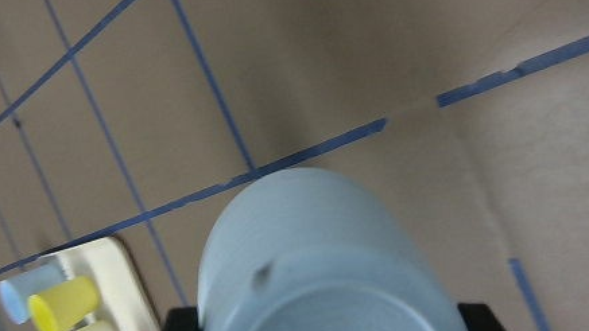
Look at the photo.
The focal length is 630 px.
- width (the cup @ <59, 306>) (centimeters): 6.5
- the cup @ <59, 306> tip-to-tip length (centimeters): 10.7
